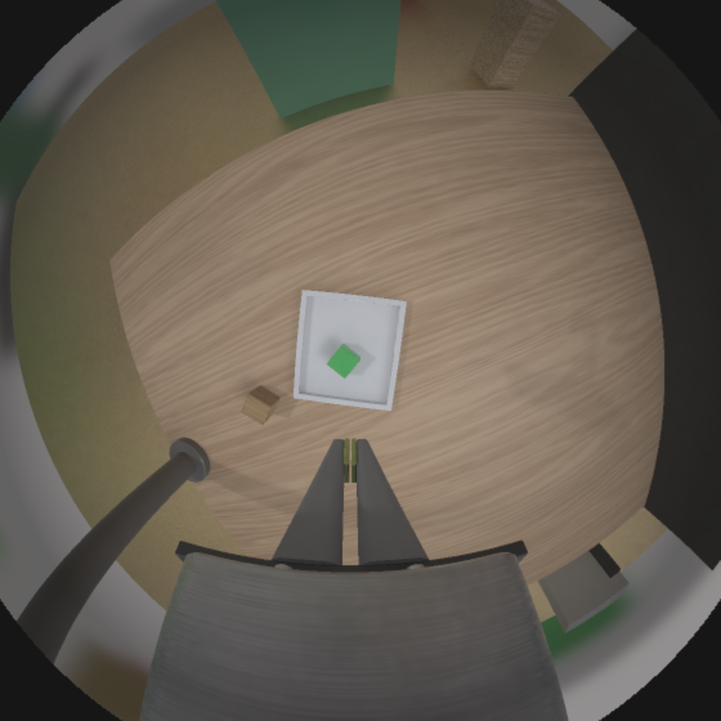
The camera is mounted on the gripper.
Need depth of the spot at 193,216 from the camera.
34.5 cm
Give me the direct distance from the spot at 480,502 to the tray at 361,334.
37.2 cm
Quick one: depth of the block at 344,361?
34.2 cm
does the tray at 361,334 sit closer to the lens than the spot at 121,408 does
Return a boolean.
true
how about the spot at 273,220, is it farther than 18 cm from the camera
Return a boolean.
true
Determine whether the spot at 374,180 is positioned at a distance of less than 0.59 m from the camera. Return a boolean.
true
